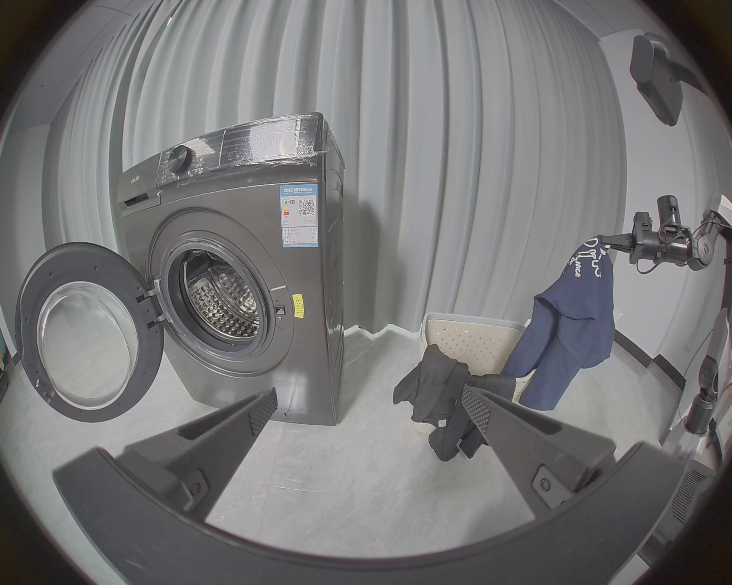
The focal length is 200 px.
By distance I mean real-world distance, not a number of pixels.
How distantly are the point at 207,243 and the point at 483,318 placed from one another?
32.26 inches

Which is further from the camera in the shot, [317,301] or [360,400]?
[360,400]

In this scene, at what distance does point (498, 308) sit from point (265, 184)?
52.26 inches

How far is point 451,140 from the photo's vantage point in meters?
0.76

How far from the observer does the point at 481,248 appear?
968 mm

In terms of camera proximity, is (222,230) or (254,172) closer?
(254,172)

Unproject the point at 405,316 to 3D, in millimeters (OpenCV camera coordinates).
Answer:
(225, 146, 1127)

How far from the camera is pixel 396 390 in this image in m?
0.50

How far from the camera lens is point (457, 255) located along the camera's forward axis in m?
0.94

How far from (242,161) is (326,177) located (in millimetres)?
155

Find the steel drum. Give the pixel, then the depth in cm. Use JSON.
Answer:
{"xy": [222, 301], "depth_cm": 63.2}

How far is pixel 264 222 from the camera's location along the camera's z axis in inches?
12.95

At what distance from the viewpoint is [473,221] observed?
946 millimetres

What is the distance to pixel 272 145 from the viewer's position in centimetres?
26.9

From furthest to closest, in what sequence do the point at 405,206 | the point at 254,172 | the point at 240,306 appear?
the point at 405,206 → the point at 240,306 → the point at 254,172

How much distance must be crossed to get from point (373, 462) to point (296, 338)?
0.46 m

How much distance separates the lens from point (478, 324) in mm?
635

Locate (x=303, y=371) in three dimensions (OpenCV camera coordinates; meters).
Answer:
(-0.161, 0.207, 0.476)
